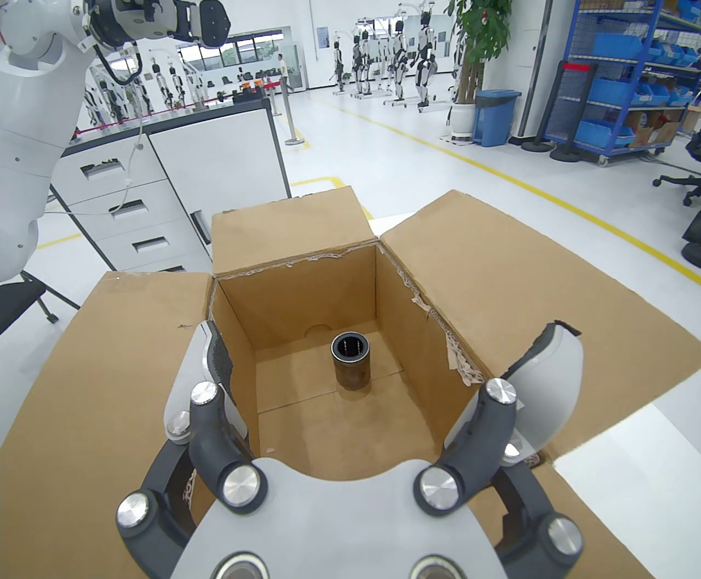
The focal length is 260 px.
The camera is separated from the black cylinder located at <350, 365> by 1.1 feet.
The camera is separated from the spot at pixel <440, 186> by 7.6 feet.
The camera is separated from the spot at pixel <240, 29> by 13.4 feet.
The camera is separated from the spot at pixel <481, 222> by 1.0 feet.
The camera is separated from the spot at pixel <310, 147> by 11.4 feet.
